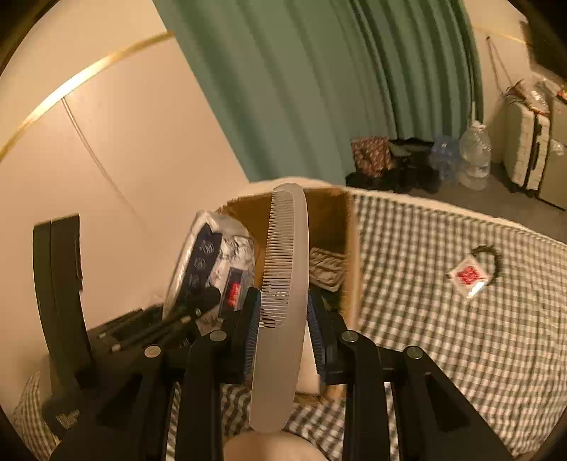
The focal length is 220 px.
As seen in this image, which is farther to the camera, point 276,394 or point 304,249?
point 304,249

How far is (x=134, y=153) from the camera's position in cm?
36.5

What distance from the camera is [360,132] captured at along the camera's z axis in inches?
52.43

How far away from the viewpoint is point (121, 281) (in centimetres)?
39.7

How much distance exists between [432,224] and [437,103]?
5.325ft

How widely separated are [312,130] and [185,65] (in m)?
0.619

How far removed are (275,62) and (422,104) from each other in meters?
1.387

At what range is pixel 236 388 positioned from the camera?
275 mm

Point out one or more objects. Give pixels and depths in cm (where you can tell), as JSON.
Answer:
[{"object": "checked bedspread", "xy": [443, 319], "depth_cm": 24.1}, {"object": "white comb", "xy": [284, 284], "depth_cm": 13.1}, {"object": "small red-and-white packet", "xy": [466, 277], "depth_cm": 25.6}, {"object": "dark hair tie", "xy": [491, 255]}]

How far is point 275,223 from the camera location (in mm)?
152

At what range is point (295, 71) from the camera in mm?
697

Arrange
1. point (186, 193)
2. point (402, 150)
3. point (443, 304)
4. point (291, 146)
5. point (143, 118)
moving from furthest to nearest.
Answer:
point (402, 150), point (291, 146), point (186, 193), point (143, 118), point (443, 304)

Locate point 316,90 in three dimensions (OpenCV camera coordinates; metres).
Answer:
(0.149, -0.666, 0.816)

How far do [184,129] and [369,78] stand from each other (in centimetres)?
154.2

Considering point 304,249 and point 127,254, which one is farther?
point 127,254

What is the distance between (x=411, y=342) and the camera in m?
0.245

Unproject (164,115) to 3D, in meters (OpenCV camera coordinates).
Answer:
(-0.275, -0.282, 0.390)

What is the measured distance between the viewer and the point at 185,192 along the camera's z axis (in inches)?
19.44
